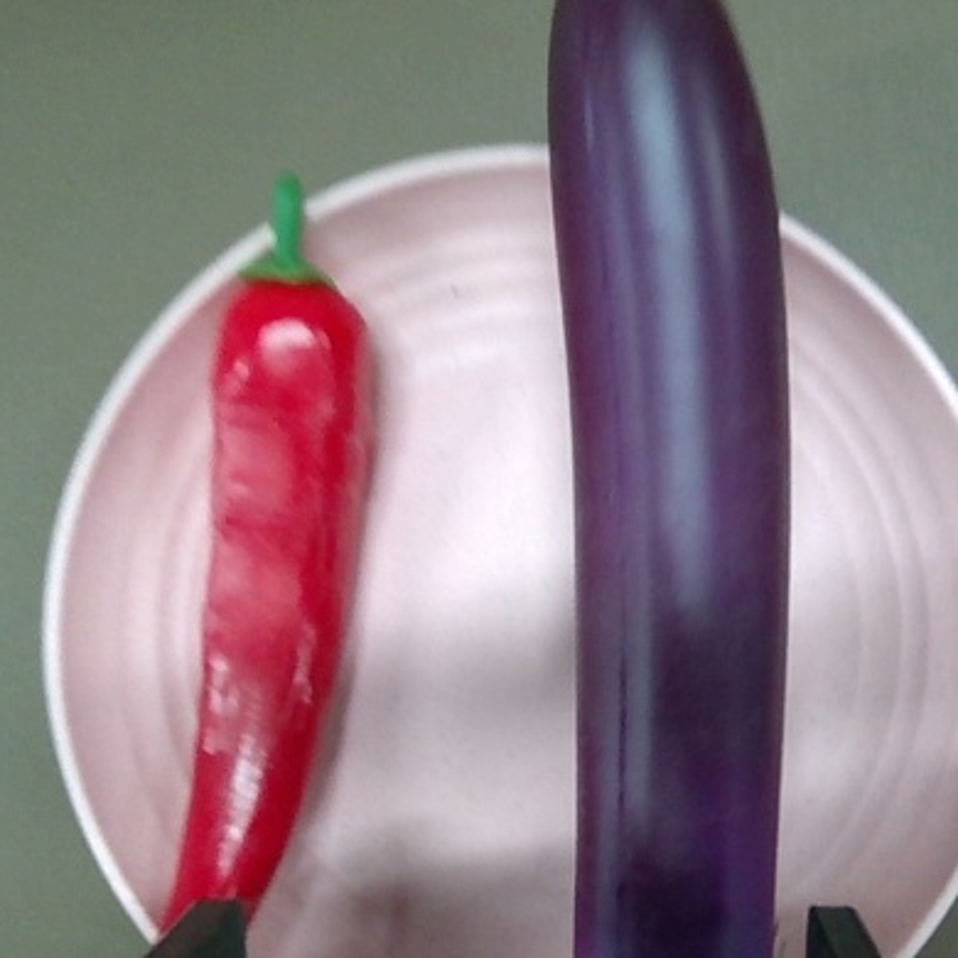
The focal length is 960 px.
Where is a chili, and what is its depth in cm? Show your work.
Pixel: (276, 593)
Endpoints: (210, 551), (356, 564)
Size in pixels = √((356 − 210)² + (564 − 551)²) = 147 px
Actual size ≈ 3.0 cm
Distance = focal length × actual size ÷ size in pixels = 960 × 3.0 ÷ 147 = 19.6 cm
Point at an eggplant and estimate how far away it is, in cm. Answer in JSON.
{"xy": [676, 578], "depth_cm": 16.0}
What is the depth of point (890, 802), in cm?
19.9
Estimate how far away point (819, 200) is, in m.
0.212
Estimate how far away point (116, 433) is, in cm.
19.5
